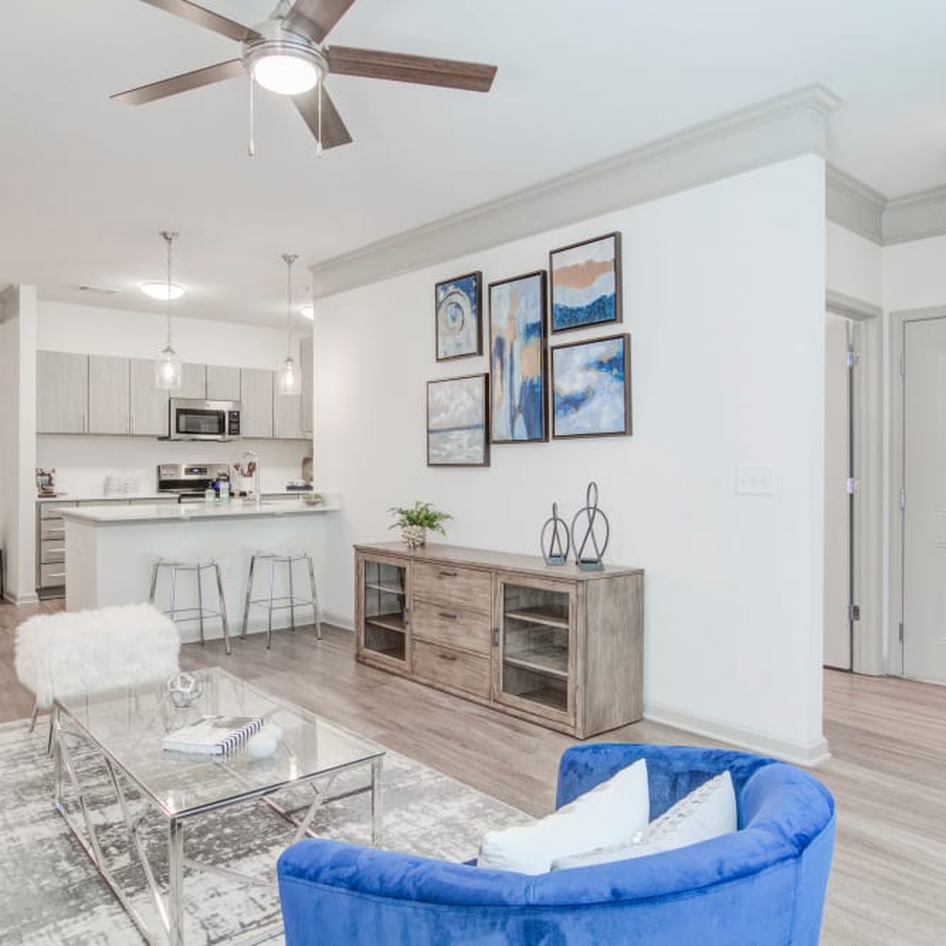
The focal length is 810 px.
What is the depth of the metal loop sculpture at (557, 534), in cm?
429.7
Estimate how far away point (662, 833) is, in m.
1.230
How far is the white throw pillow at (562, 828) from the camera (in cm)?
124.9
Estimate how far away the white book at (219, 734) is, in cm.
235.5
